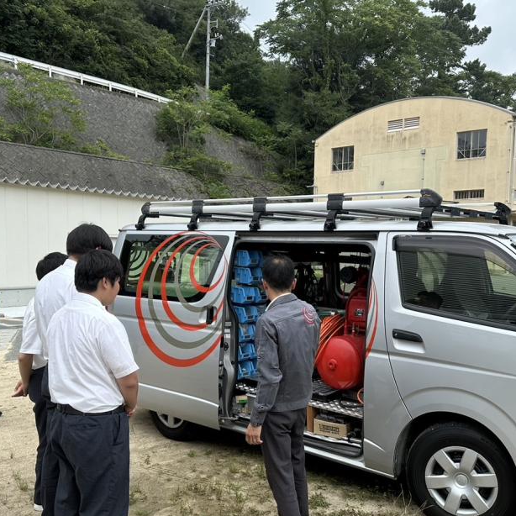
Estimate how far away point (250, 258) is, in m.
4.969
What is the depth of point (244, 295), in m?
4.875
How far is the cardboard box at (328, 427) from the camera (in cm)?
427.0
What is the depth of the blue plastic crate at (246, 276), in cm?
491.4
